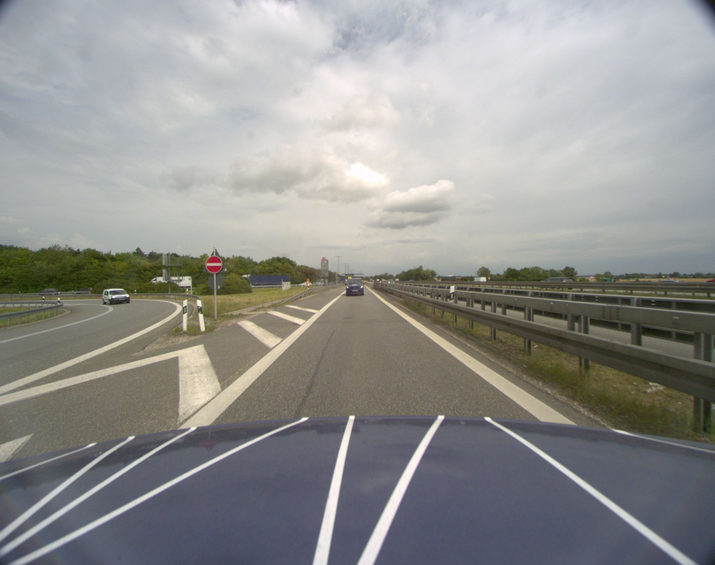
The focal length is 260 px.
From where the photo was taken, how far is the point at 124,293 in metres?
31.6

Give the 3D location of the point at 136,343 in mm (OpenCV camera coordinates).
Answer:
(-6627, 1828, 7737)

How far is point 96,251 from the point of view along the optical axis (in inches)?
2775

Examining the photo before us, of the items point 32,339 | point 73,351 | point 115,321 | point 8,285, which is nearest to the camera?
point 73,351

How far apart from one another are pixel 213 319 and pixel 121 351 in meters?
5.69

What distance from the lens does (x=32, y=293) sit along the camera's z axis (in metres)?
52.1

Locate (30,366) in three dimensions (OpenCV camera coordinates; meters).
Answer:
(-7.45, 1.92, 5.83)

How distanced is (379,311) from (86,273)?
281ft

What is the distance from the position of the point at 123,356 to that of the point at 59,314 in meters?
25.1

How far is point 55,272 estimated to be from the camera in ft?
204

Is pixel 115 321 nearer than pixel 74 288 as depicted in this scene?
Yes

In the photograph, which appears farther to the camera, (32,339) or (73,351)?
(32,339)

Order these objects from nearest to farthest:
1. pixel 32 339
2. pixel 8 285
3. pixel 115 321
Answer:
pixel 32 339
pixel 115 321
pixel 8 285

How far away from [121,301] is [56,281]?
195 feet

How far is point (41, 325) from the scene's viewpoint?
1433 centimetres

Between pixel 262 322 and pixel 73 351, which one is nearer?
pixel 73 351

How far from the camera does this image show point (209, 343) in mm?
7347

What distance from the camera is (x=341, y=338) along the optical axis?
771 centimetres

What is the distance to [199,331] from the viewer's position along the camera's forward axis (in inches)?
359

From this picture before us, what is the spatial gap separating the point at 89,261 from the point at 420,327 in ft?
310

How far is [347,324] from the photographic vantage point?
9.89m

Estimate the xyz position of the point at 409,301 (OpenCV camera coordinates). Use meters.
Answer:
(3.41, 1.24, 17.54)

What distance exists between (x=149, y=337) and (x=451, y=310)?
984 centimetres
